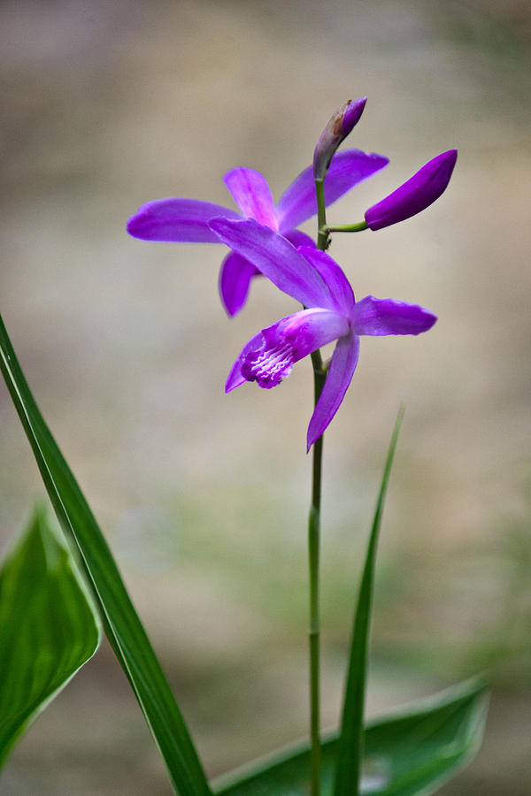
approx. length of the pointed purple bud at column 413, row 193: 23 millimeters
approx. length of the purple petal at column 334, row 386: 26 millimeters
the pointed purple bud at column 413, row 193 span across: 7 millimeters
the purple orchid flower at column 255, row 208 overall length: 60 millimeters
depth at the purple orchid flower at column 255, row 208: 256 millimeters
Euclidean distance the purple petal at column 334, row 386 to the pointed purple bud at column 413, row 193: 43 millimeters
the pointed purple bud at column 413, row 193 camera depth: 229 millimeters
